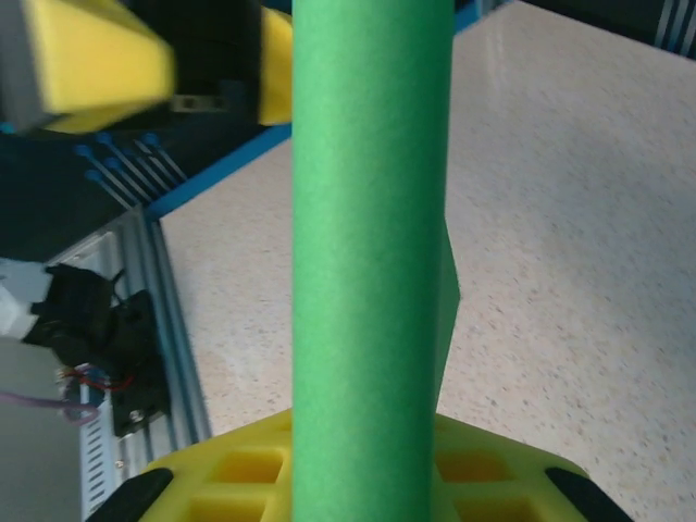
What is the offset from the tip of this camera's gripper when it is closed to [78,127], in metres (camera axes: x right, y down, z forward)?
(-0.099, -0.084, 0.059)

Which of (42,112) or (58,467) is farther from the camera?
(58,467)

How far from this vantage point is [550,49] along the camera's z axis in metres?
0.614

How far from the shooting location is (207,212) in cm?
67.0

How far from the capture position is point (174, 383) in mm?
498

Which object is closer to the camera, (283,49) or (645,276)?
(283,49)

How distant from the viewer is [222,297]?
0.554 metres

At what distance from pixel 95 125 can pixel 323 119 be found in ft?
0.481

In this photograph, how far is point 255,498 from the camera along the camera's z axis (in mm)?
57

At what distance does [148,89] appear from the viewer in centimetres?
13.3

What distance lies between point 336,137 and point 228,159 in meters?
0.756

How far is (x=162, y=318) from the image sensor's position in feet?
1.862

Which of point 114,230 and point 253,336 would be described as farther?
point 114,230

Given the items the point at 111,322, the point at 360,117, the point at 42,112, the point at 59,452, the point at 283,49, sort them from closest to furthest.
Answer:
the point at 360,117
the point at 42,112
the point at 283,49
the point at 111,322
the point at 59,452

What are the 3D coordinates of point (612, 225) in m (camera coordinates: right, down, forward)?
(0.265, -0.040, 0.426)

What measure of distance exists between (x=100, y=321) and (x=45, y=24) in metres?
0.390

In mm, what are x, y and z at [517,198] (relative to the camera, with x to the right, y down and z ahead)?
(191, -76, 485)

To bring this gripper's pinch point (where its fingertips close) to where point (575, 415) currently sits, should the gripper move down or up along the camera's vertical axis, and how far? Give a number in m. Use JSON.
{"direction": "down", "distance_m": 0.088}

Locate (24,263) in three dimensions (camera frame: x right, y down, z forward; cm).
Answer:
(-32.2, -0.2, 41.6)

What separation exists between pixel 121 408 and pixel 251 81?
16.76 inches

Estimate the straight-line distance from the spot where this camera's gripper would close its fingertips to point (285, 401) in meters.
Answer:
0.368

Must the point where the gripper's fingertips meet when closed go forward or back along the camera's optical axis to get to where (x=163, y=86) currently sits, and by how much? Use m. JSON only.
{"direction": "forward", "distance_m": 0.040}

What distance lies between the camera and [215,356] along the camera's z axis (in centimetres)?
50.3

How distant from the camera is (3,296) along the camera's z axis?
38.7 cm

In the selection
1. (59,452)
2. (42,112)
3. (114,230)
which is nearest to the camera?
(42,112)

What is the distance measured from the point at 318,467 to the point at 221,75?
0.233 metres

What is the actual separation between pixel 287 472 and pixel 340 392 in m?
0.026
